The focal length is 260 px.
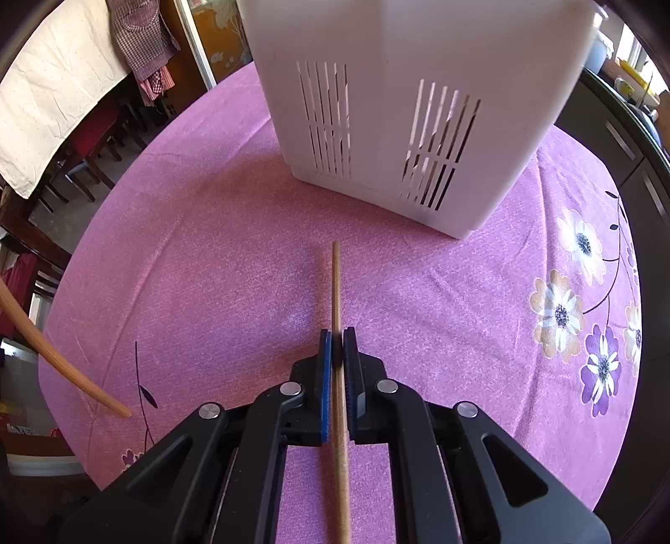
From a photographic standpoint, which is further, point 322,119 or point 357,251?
point 357,251

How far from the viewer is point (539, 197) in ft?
0.529

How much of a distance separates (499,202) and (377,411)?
0.111 metres

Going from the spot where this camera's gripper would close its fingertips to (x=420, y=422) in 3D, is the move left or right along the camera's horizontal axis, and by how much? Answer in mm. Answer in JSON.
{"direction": "right", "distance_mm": 24}

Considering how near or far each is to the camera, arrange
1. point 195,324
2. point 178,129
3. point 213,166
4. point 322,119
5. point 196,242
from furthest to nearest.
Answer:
1. point 178,129
2. point 213,166
3. point 196,242
4. point 195,324
5. point 322,119

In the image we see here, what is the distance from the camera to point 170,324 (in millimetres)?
142

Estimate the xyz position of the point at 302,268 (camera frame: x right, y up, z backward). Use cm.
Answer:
(-1.8, 0.5, -15.0)

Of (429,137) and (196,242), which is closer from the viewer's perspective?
(429,137)

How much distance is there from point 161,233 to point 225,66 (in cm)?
130.4

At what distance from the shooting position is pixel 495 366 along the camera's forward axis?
0.120 meters

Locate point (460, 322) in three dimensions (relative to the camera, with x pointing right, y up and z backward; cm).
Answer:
(7.2, -2.6, -13.1)

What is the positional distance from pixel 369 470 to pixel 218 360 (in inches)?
4.05

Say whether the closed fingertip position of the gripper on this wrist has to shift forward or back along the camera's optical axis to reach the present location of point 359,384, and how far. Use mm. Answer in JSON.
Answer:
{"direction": "back", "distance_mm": 48}

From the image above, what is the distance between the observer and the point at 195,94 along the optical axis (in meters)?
0.873

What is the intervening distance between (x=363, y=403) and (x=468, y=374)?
80mm

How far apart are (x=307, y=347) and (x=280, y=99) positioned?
0.131 m

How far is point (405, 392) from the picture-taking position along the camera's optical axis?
0.247 feet

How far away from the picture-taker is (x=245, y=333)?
13.7 centimetres

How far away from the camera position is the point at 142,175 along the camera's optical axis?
203 mm

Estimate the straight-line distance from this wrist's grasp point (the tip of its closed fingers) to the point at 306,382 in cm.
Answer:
4.4

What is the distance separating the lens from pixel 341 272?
14.7 centimetres

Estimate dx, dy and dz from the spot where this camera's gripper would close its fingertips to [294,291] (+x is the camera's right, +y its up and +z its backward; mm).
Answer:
(-23, 28, -16)

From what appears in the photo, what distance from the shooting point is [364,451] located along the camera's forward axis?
10.9cm

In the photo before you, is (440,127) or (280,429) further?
(440,127)

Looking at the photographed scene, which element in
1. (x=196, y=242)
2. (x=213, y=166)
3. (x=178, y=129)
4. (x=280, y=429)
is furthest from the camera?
(x=178, y=129)

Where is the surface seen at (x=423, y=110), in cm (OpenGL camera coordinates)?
(3.6, 6.5, -8.2)

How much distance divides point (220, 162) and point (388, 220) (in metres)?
0.150
